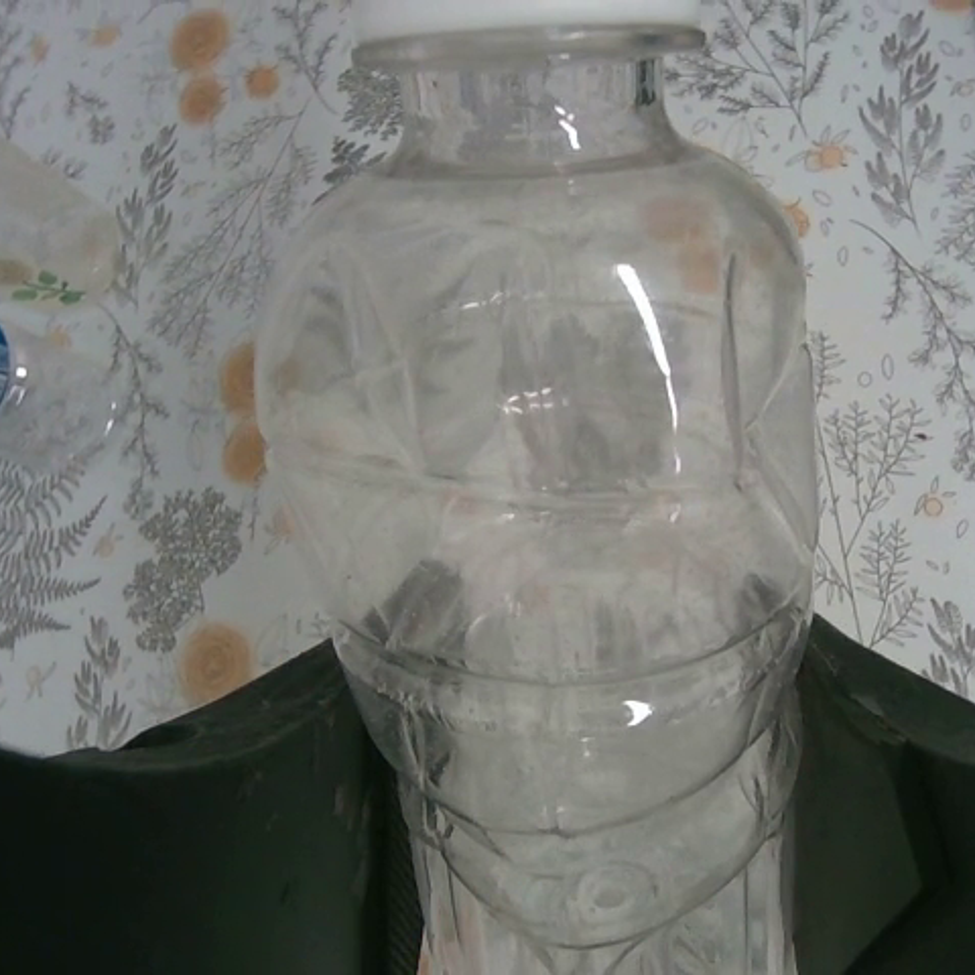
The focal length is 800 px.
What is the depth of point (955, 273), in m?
0.351
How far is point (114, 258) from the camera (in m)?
0.442
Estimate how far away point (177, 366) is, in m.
0.421
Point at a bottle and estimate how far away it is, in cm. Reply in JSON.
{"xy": [31, 401], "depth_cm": 37.1}
